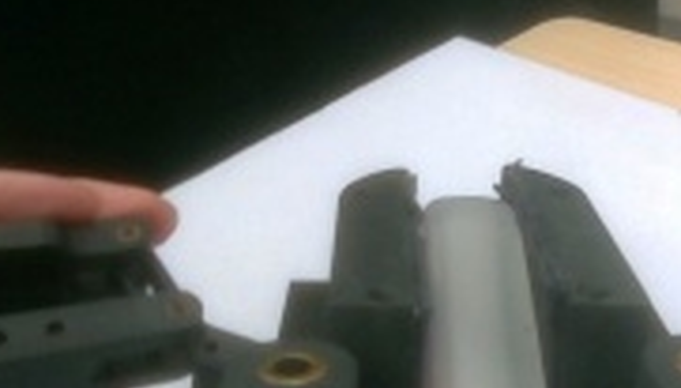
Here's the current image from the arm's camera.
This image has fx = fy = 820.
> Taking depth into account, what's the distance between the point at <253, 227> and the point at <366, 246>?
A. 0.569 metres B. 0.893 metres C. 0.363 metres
C. 0.363 metres
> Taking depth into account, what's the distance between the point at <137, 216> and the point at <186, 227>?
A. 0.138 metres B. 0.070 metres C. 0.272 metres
C. 0.272 metres
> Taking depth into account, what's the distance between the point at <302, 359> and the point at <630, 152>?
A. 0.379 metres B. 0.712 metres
A. 0.379 metres
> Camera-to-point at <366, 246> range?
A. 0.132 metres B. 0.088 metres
B. 0.088 metres
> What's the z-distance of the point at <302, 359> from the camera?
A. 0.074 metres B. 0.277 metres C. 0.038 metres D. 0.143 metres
A. 0.074 metres
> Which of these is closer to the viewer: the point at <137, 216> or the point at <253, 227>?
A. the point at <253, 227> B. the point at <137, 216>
B. the point at <137, 216>
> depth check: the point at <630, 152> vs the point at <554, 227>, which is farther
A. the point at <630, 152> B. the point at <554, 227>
A. the point at <630, 152>
